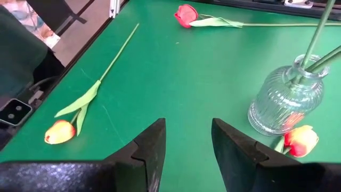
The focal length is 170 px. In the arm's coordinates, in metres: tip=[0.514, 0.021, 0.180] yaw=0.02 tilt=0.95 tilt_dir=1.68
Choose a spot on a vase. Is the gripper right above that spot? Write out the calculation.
Vase: pixel (285, 104)
Where the gripper would land: (195, 174)
Error right in the image ≈ 0.108 m
Error up in the image ≈ 0.056 m
Image right, in the arm's axes = (cos(yaw), sin(yaw)) = (cos(0.02), sin(0.02)) = (1.000, 0.020)
Image up, in the arm's axes = (-sin(yaw), cos(yaw)) = (-0.020, 1.000)
Move = error right × image right + error up × image up = 0.108 × (1.000, 0.020) + 0.056 × (-0.020, 1.000) = (0.107, 0.058) m
Target = tip + move = (0.514, 0.021) + (0.107, 0.058) = (0.621, 0.079) m
Distance to move = √(0.107² + 0.058²) = 0.122 m
Lined up (within 0.02 m)? 0.122 ≥ 0.02, so no
